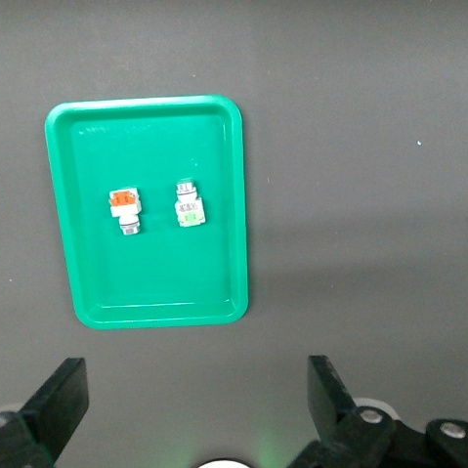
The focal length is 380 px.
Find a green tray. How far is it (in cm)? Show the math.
Position in the image: (171, 274)
Edge pixels: (142, 98), (153, 327)
Size in the image = √((153 − 142)² + (327 − 98)²) = 229 px
Real size ≈ 33.3 cm
Depth = focal length × real size ÷ size in the image = 380 × 33.3 ÷ 229 = 55.3 cm
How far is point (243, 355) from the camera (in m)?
0.628
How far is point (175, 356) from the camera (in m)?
0.627
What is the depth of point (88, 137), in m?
0.532
